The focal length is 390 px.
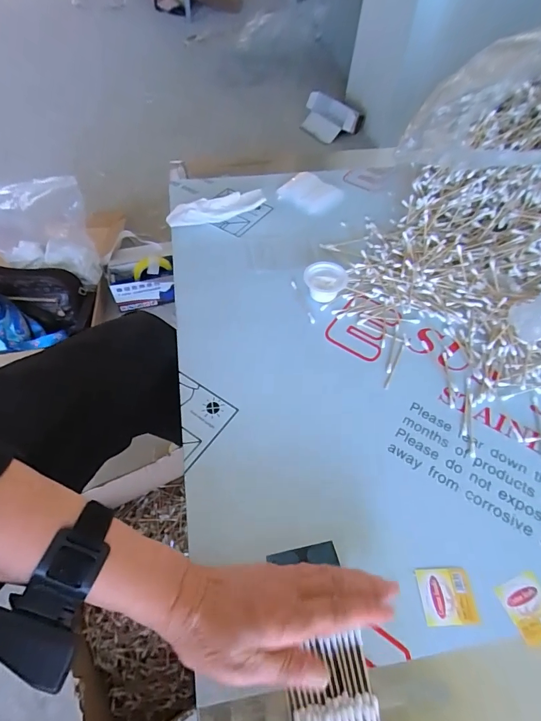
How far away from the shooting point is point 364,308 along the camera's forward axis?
1.611 ft

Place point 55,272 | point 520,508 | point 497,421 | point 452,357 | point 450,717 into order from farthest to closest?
point 55,272
point 452,357
point 497,421
point 520,508
point 450,717

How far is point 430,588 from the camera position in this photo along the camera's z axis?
0.321 metres

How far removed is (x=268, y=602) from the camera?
10.35 inches

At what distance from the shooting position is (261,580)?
0.917 feet

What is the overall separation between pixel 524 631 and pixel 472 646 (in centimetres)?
4.5

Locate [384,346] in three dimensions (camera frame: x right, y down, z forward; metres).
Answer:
(0.135, -0.017, 0.461)

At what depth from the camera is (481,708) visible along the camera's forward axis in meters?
0.277

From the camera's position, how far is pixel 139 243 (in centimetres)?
114.4

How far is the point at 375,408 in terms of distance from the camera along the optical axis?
414mm

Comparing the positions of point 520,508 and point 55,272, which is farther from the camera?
point 55,272

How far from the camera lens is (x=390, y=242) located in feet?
1.810

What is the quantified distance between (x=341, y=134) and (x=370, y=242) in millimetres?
1252

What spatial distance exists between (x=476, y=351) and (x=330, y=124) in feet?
5.119

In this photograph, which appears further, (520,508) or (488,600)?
(520,508)

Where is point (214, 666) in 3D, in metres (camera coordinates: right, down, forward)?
(-0.035, 0.191, 0.243)

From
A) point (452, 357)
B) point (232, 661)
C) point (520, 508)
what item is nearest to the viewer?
point (232, 661)

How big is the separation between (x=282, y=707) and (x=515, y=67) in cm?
71.3

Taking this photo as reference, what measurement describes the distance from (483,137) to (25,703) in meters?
1.049

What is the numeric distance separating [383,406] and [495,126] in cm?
39.3

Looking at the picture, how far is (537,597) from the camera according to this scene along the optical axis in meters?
0.319

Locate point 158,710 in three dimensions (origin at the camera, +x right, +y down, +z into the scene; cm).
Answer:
(-16.6, 51.9, 57.7)

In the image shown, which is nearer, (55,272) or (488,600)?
(488,600)
